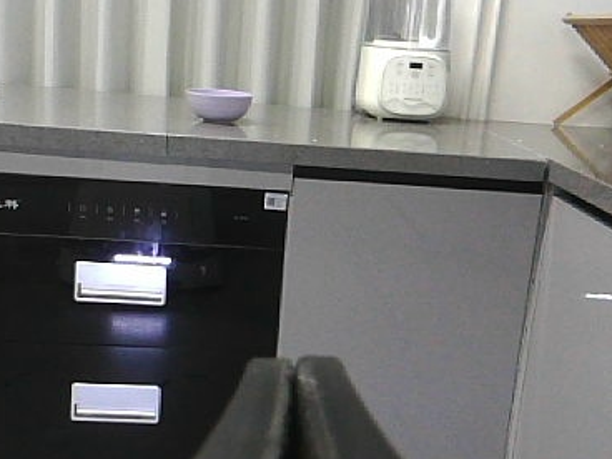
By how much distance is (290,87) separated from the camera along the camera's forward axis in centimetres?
209.5

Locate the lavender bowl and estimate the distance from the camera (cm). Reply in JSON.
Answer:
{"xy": [218, 102], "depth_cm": 157.8}

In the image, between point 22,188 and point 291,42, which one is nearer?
point 22,188

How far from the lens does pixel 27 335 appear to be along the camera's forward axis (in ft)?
5.000

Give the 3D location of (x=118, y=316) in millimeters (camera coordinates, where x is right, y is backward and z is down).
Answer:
(-346, -1527, 162)

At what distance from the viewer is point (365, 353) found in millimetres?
1579

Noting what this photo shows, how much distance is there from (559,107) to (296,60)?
2.245ft

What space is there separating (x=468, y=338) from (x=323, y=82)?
0.822 m

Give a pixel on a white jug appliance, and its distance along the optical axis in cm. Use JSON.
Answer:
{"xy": [406, 39], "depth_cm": 192.1}

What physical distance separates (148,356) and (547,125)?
114.4 centimetres

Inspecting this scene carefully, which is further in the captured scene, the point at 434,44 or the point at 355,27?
the point at 355,27

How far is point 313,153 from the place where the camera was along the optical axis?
57.45 inches

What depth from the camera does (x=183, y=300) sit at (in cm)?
152.7

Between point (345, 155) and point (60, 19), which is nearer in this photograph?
point (345, 155)

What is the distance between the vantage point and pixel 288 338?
5.122 ft

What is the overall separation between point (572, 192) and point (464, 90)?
742 mm

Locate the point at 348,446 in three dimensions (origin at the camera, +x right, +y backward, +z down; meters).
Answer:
(0.005, -0.091, 0.024)

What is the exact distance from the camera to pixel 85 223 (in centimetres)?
147.6

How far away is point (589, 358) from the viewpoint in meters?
1.319
